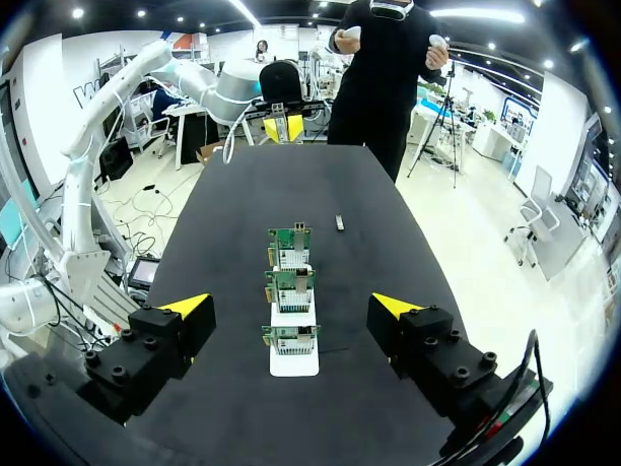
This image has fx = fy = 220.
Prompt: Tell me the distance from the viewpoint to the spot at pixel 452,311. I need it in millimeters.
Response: Around 366 millimeters.

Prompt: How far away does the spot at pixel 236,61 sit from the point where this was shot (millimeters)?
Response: I'd say 360 millimeters.

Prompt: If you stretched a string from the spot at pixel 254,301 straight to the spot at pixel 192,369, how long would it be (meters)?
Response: I get 0.184 meters.

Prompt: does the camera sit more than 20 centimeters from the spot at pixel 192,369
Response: Yes.

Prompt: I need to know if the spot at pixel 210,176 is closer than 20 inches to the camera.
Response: No.

